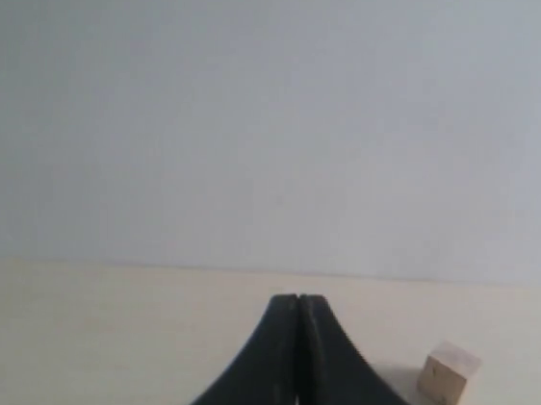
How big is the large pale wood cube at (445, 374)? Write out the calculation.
Actual size: about 6.6 cm
Edge pixels: (432, 398), (461, 349)
Size in pixels = sqrt((461 - 432)^2 + (398 - 349)^2) = 57 px
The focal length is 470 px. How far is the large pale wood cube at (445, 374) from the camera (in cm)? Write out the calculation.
Depth = focal length * actual size / size in pixels = 470 * 6.6 / 57 = 54.4 cm
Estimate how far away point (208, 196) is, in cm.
65.6
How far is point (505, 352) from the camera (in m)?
0.66
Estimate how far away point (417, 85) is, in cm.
63.6
